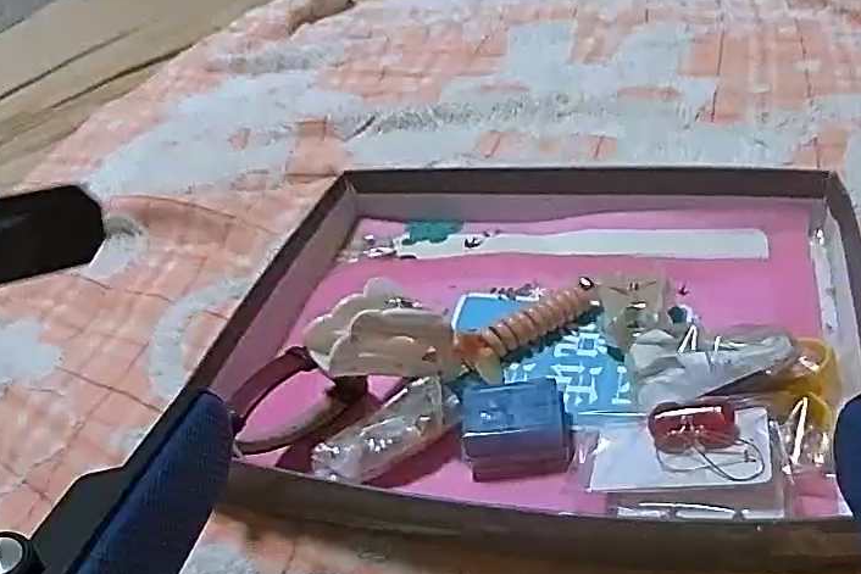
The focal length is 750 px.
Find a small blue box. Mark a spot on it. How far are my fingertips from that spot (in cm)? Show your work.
Where the fingertips would meet: at (538, 398), depth: about 12.9 cm
Small blue box: at (515, 427), depth: about 29.4 cm
Forward = object depth - fingertip depth = 29.4 - 12.9 = 16.5 cm
Right of the fingertips: about -0.8 cm
Down from the fingertips: about 5.9 cm
Total distance = sqrt(forward^2 + right^2 + down^2) = sqrt(16.5^2 + (-0.8)^2 + 5.9^2) = 17.5 cm
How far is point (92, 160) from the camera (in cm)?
63.6
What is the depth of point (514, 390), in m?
0.309
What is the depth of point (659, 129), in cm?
53.8
